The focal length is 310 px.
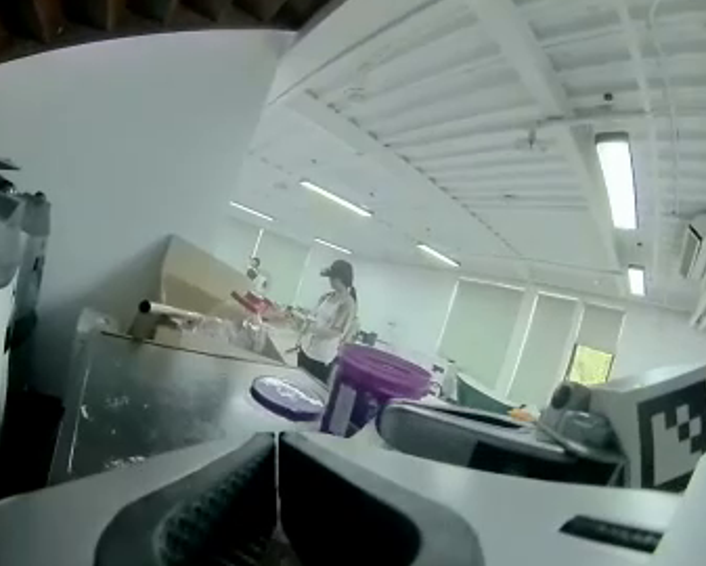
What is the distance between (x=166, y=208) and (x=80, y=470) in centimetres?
145.6

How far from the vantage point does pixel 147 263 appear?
1.354 metres

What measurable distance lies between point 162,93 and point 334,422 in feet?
5.317

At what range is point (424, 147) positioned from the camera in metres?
2.913

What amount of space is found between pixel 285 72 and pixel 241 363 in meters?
1.902

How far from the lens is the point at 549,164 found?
2512mm

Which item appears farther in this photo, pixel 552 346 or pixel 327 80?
pixel 552 346

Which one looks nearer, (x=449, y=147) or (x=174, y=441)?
(x=174, y=441)

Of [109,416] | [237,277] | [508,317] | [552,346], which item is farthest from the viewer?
[508,317]

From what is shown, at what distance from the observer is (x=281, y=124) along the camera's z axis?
2957mm

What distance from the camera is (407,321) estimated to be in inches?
240.04

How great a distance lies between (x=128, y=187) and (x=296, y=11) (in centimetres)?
134.0

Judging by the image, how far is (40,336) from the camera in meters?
1.028

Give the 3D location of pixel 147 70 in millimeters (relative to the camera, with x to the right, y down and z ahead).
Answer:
(-927, -1048, 1135)

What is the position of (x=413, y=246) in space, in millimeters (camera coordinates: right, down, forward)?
(1088, -648, 5749)

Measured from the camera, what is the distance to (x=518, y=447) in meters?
0.149

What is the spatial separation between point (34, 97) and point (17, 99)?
7.9 centimetres

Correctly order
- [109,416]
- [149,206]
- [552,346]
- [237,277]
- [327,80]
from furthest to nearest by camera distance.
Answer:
[552,346] > [327,80] > [237,277] > [149,206] > [109,416]

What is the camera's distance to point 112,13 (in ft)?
2.678

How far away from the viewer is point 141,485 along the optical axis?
5.8 centimetres

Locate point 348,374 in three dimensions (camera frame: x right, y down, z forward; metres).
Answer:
(-0.004, 0.146, 0.503)

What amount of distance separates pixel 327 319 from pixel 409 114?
5.948 feet

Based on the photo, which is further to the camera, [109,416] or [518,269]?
[518,269]
